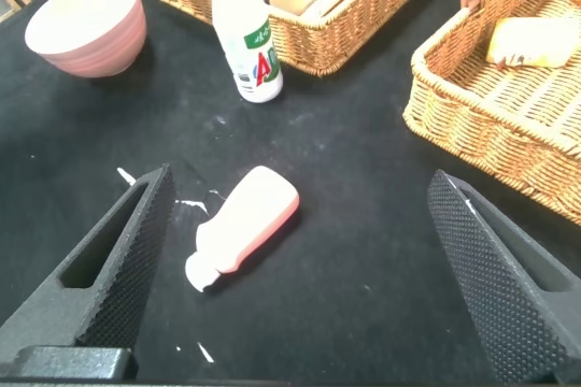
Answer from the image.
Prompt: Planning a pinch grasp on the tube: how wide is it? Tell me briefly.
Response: I'd put it at 45 millimetres.

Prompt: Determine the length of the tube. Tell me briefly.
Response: 116 millimetres end to end.

